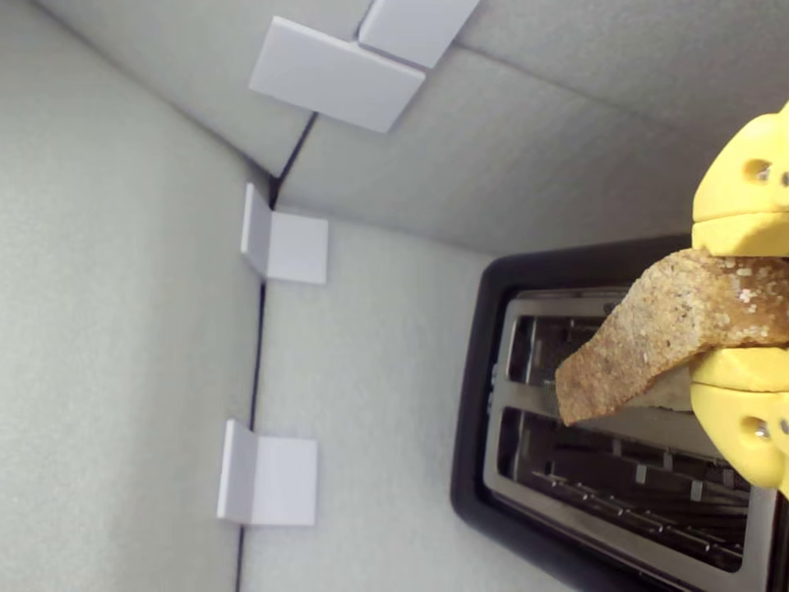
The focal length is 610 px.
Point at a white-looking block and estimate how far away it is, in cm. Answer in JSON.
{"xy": [316, 71], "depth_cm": 45.5}
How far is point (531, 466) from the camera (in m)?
0.485
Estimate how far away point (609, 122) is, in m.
0.512
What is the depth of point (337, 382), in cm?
57.2
